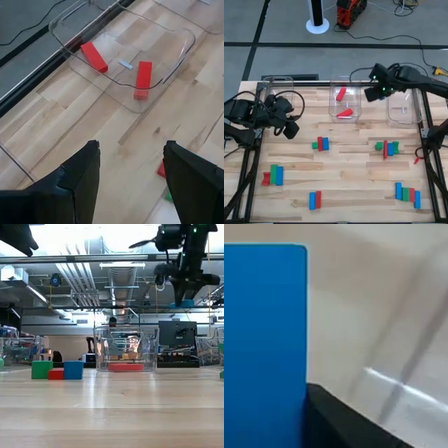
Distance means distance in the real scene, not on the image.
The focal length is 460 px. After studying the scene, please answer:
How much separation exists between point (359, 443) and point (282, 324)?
2.8cm

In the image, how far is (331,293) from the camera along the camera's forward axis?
0.298 m

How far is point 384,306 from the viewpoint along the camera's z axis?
306mm

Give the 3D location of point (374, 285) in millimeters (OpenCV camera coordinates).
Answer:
(23, -32, 304)

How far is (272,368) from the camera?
93 millimetres

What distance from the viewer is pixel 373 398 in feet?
0.992

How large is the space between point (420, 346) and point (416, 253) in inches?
2.31

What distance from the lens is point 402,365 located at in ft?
1.008

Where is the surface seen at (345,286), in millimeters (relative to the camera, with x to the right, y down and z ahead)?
(4, -32, 300)

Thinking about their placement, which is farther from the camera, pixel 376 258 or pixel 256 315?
pixel 376 258

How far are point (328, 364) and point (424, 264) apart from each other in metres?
0.089

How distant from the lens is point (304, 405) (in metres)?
0.097

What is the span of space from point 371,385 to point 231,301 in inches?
8.61

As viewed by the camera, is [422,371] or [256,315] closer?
[256,315]

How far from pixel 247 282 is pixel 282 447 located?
3.4 centimetres

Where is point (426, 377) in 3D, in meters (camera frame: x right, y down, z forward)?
(0.054, 0.026, 0.311)

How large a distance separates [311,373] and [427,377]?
2.87 inches

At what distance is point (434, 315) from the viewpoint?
1.027 feet

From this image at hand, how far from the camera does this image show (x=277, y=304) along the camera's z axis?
93 mm

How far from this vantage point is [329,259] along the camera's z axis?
0.298m
